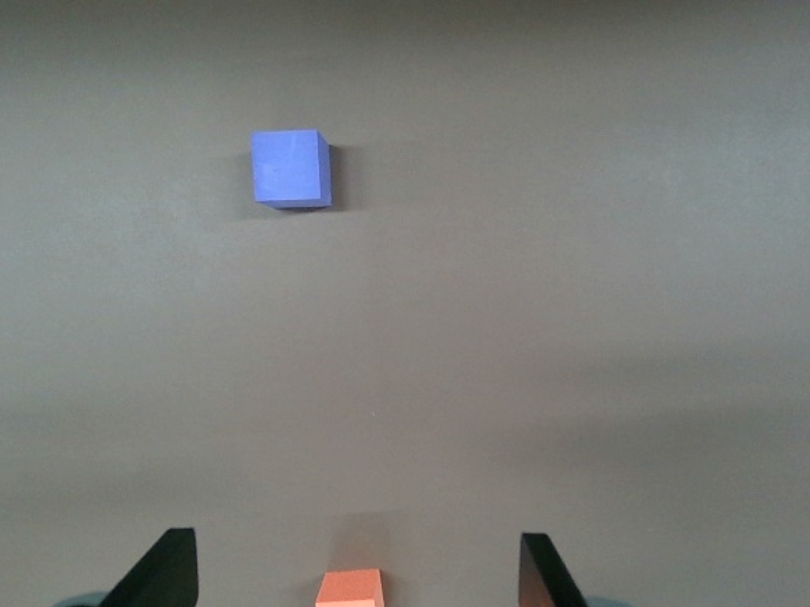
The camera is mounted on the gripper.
For a loop over y counting down from height-1 in top-left-origin pixel coordinates, which is reached first, the blue block at [290, 156] or the orange block at [349, 599]?
the orange block
With scissors working up from the picture's bottom, which of the orange block at [349, 599] or the blue block at [290, 156] do they reach first?
the orange block
